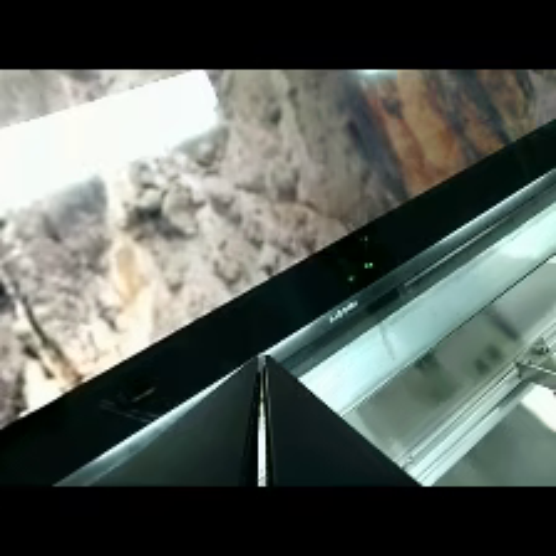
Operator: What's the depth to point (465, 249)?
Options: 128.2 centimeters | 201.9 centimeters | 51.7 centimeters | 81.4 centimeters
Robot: 51.7 centimeters
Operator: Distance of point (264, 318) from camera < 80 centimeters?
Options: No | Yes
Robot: Yes
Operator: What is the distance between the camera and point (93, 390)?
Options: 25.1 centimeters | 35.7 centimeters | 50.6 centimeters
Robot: 35.7 centimeters
